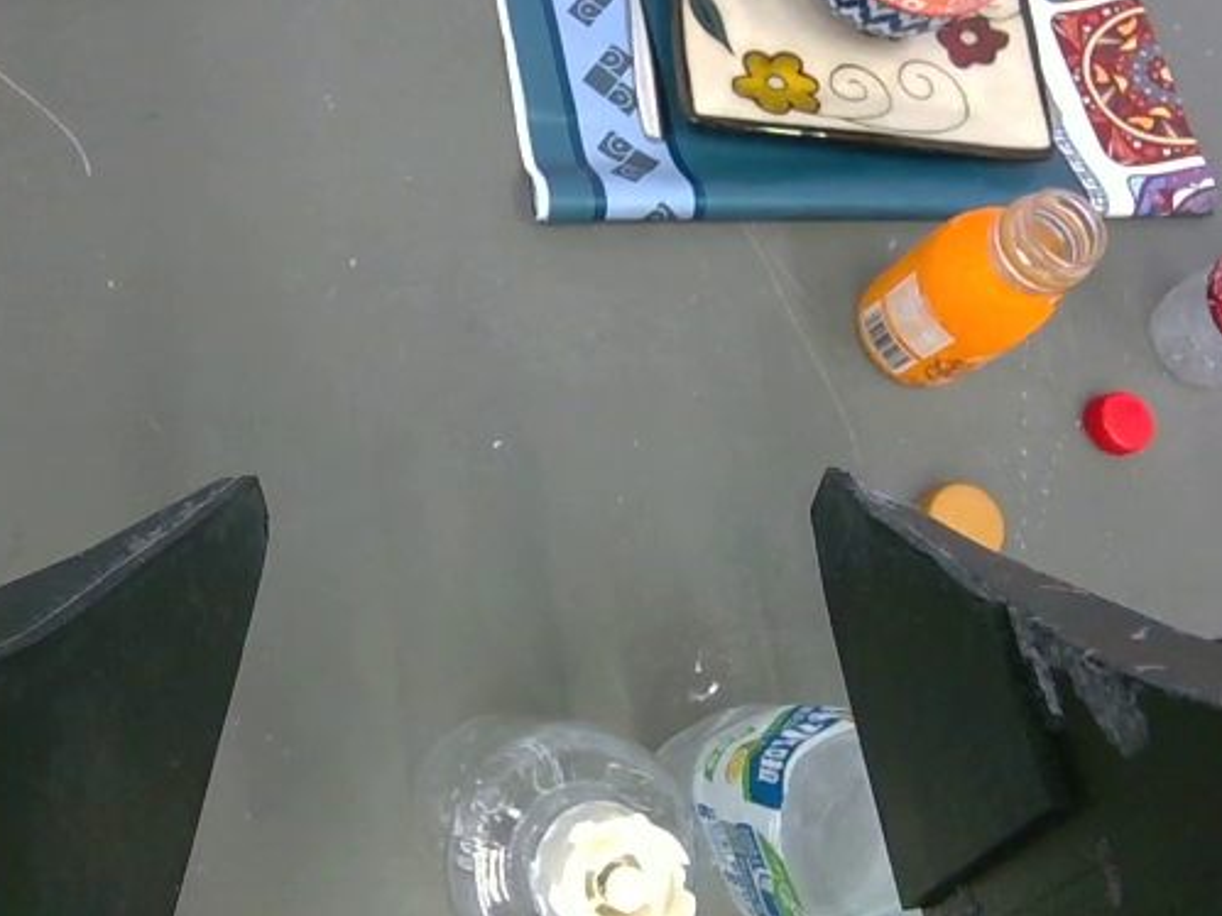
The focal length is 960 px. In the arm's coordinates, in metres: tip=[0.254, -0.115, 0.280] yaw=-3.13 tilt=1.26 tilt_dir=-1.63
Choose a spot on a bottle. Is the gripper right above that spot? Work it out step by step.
Bottle: pixel (983, 285)
Going straight down, the gripper lands at: (411, 654)
Offset right in the picture: about 0.223 m
Offset up in the picture: about 0.142 m
Picture right, in the arm's axes = (cos(yaw), sin(yaw)) = (cos(-3.13), sin(-3.13)) = (-1.000, -0.012)
Picture up, in the arm's axes = (-sin(yaw), cos(yaw)) = (0.012, -1.000)
Move = offset right * picture right + offset up * picture up = 0.223 * (-1.000, -0.012) + 0.142 * (0.012, -1.000) = (-0.221, -0.145) m
Goal = tip + move = (0.254, -0.115) + (-0.221, -0.145) = (0.033, -0.260) m
Distance to move = sqrt((-0.221)^2 + (-0.145)^2) = 0.264 m
Lined up (within 0.02 m)? 0.264 >= 0.02, so no
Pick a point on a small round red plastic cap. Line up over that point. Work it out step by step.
Small round red plastic cap: pixel (1117, 420)
Going straight down, the gripper lands at: (411, 654)
Offset right in the picture: about 0.346 m
Offset up in the picture: about 0.116 m
Picture right, in the arm's axes = (cos(yaw), sin(yaw)) = (cos(-3.13), sin(-3.13)) = (-1.000, -0.012)
Picture up, in the arm's axes = (-sin(yaw), cos(yaw)) = (0.012, -1.000)
Move = offset right * picture right + offset up * picture up = 0.346 * (-1.000, -0.012) + 0.116 * (0.012, -1.000) = (-0.345, -0.120) m
Goal = tip + move = (0.254, -0.115) + (-0.345, -0.120) = (-0.091, -0.235) m
Distance to move = sqrt((-0.345)^2 + (-0.120)^2) = 0.365 m
Already lined up (within 0.02 m)? 0.365 >= 0.02, so no
